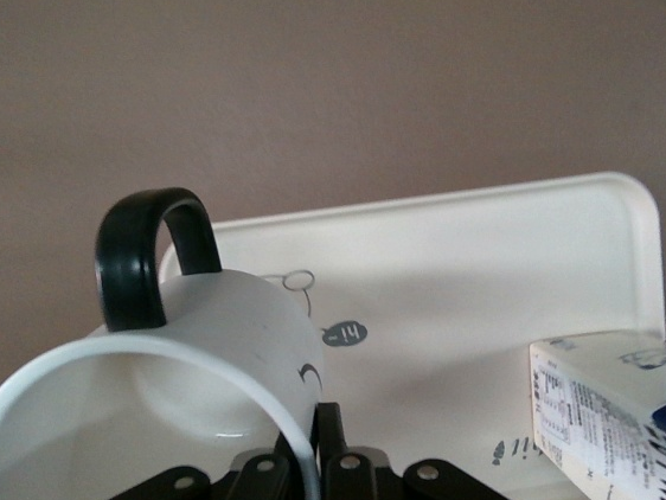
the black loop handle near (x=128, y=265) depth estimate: 119 millimeters
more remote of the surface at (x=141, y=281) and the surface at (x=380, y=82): the surface at (x=380, y=82)
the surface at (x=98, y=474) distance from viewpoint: 163 millimeters
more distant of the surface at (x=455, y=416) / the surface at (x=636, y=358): the surface at (x=455, y=416)
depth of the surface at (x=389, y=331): 290 millimeters
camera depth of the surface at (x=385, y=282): 287 millimeters
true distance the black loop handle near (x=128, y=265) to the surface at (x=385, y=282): 189 millimeters
